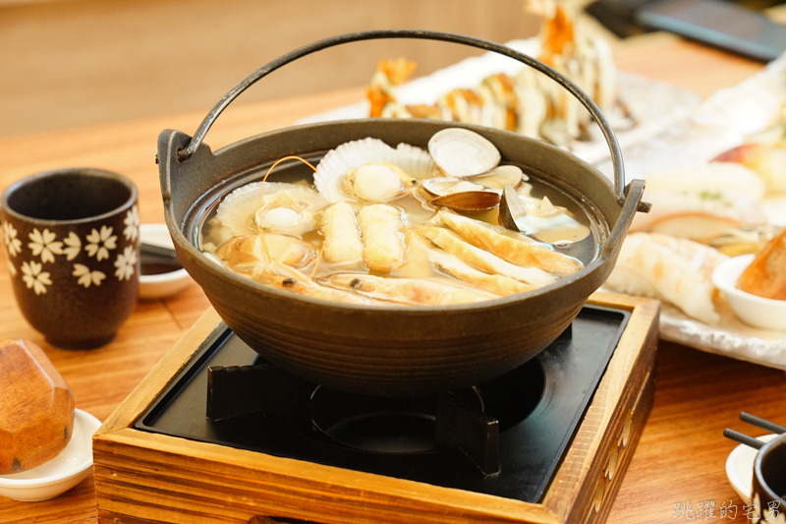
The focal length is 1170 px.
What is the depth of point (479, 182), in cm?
59.1
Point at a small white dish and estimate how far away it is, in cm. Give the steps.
Pixel: (160, 279)
Endpoints: (154, 224), (165, 297)
Size in pixels = sqrt((165 - 154)^2 + (297 - 224)^2) = 74 px
True size: about 4.4 cm
Distance = focal length * true size / size in pixels = 1170 * 4.4 / 74 = 69.6 cm
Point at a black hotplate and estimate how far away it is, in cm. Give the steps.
Pixel: (398, 424)
Endpoints: (139, 420), (583, 412)
Size in pixels = sqrt((583 - 139)^2 + (420 - 412)^2) = 444 px
True size: about 19.9 cm
Distance = focal length * true size / size in pixels = 1170 * 19.9 / 444 = 52.4 cm
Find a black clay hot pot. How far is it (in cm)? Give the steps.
Pixel: (386, 329)
Endpoints: (170, 231), (606, 274)
Size in pixels = sqrt((606 - 170)^2 + (274 - 231)^2) = 438 px
True size: about 17.7 cm
Distance = focal length * true size / size in pixels = 1170 * 17.7 / 438 = 47.3 cm
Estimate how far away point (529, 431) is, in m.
0.52
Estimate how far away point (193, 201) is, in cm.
54.1
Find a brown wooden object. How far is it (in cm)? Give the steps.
Pixel: (357, 494)
Endpoints: (97, 483), (640, 432)
Size in pixels = sqrt((640 - 97)^2 + (483 - 432)^2) = 545 px
True size: about 23.3 cm
Distance = focal length * true size / size in pixels = 1170 * 23.3 / 545 = 50.0 cm
